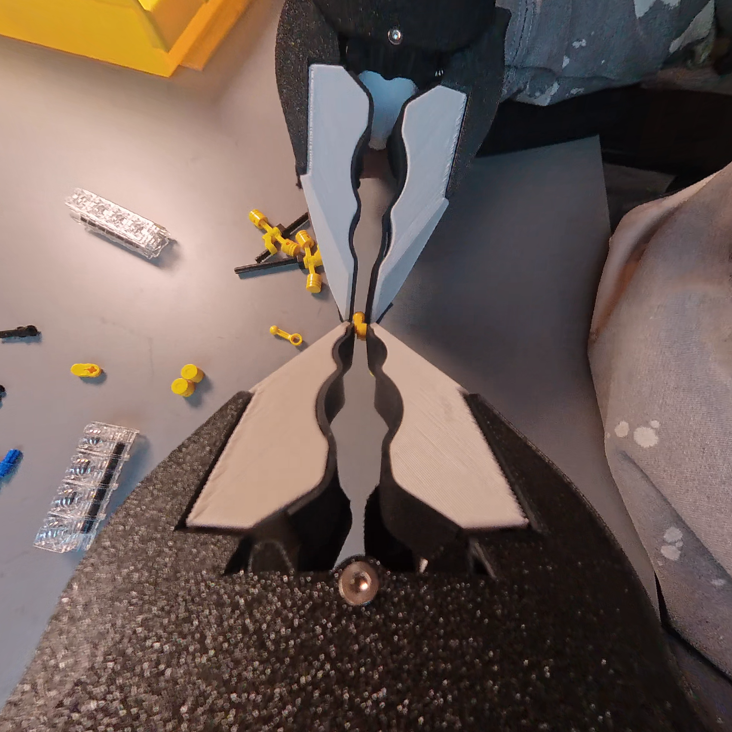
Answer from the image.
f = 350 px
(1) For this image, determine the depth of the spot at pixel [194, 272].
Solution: It's about 24.2 centimeters away.
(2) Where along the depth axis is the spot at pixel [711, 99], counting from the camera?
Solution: Around 30.9 centimeters.
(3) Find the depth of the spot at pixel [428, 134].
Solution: It's roughly 14.3 centimeters from the lens.
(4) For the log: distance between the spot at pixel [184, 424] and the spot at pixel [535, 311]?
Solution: About 23.7 centimeters.
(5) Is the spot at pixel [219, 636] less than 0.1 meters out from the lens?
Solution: Yep
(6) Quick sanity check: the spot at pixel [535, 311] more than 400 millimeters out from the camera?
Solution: Nope
